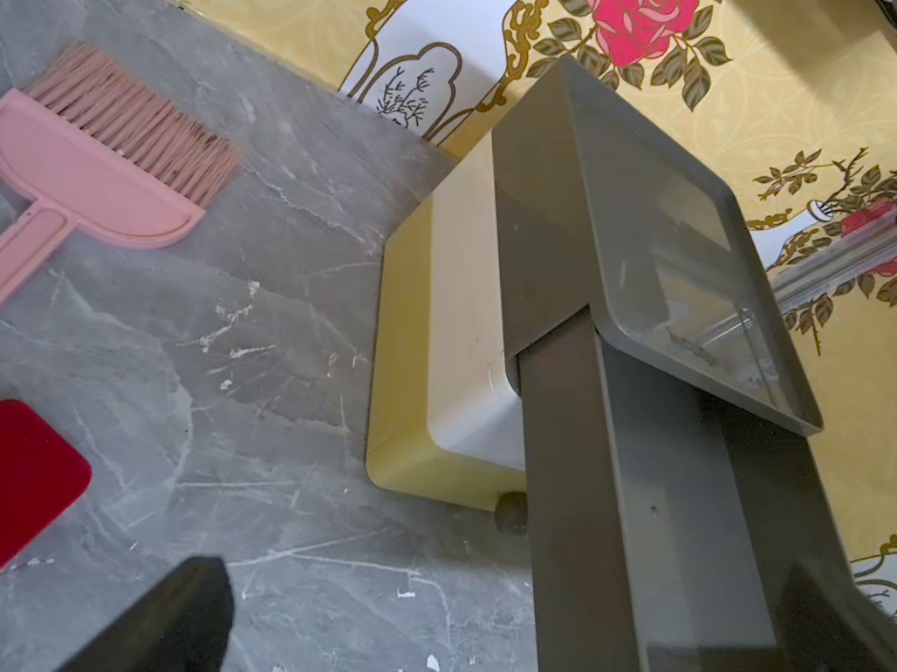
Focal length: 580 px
Input: teleop check: sideways distance from claw to the pink brush located at (120, 170)? (Unit: centimetres)
Output: left 23.7 centimetres
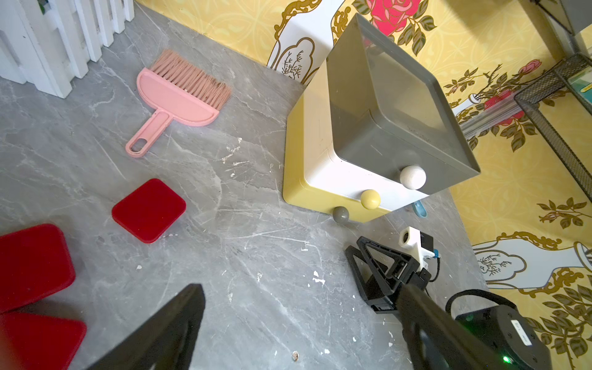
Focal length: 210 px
Input: teleop check: sideways distance from claw to the pale knob located at (412, 178)? (Unit: centimetres)
Output: right 13.9 centimetres
